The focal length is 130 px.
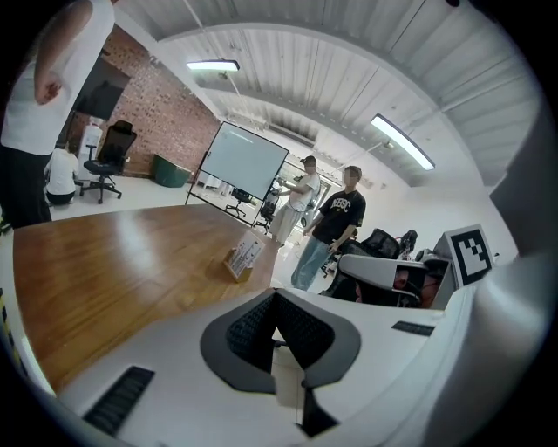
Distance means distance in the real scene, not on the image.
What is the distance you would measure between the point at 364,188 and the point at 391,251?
4.435 metres

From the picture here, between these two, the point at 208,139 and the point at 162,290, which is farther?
the point at 208,139

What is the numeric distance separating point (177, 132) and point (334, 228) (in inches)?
166.95

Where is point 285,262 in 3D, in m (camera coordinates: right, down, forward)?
(0.173, 0.808, 2.528)

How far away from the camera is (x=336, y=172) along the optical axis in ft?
15.514

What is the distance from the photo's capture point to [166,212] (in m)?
0.504

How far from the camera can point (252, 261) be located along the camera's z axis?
389 mm

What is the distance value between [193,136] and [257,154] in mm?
2942

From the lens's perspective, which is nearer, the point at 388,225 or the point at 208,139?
the point at 388,225

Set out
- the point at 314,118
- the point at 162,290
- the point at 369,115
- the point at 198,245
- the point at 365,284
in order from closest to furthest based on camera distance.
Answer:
the point at 365,284, the point at 162,290, the point at 198,245, the point at 369,115, the point at 314,118

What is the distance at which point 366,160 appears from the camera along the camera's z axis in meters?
2.985

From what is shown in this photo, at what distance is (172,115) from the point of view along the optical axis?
2157 mm

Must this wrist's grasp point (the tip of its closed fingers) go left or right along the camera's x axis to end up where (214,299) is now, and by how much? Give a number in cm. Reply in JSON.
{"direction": "left", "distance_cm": 16.5}

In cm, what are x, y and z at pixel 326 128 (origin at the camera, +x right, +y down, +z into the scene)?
(106.5, -198.8, 238.6)

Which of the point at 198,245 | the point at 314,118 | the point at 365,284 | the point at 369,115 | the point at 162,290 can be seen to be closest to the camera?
the point at 365,284

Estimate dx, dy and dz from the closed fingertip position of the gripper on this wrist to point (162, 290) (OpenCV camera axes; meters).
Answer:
(-0.267, 0.103, 0.113)

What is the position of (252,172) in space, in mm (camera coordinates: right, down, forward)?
(-383, -771, 1981)

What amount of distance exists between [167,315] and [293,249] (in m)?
3.392

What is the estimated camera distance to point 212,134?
3876 millimetres

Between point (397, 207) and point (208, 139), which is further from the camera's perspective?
point (208, 139)

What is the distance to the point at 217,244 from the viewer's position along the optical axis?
529 millimetres

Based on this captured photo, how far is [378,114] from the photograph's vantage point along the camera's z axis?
3.819ft

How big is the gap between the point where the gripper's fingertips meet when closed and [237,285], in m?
0.328

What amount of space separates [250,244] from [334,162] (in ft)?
15.665

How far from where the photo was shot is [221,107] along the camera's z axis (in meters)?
3.357

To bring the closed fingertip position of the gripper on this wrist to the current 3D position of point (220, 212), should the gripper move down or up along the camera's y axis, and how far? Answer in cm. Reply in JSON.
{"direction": "up", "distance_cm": 11.8}

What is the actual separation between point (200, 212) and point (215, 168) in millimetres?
1617
